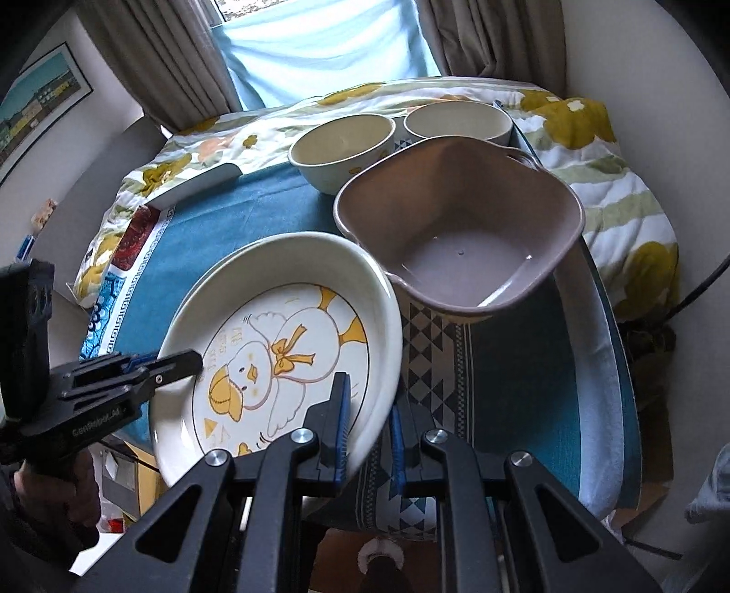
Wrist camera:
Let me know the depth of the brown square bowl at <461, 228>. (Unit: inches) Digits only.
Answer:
8.4
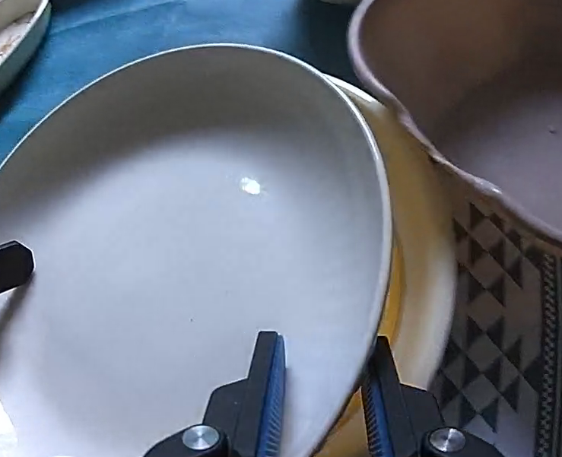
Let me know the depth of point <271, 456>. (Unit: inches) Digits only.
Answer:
3.2
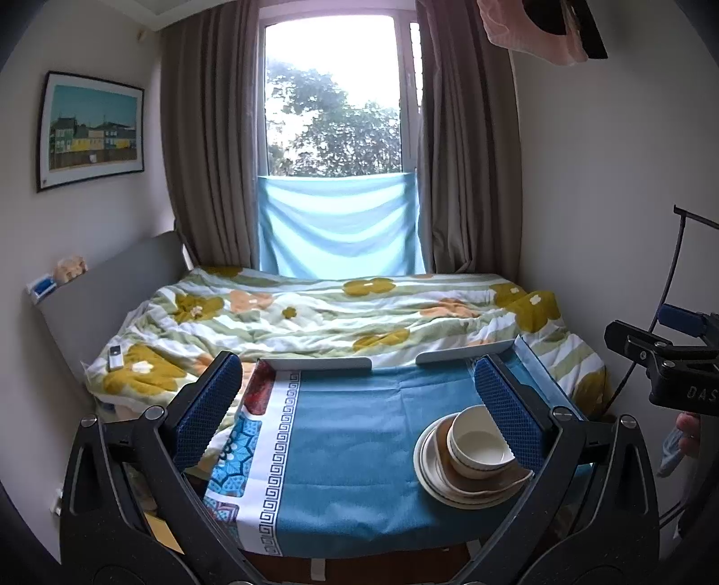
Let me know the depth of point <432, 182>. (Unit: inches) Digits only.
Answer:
55.9
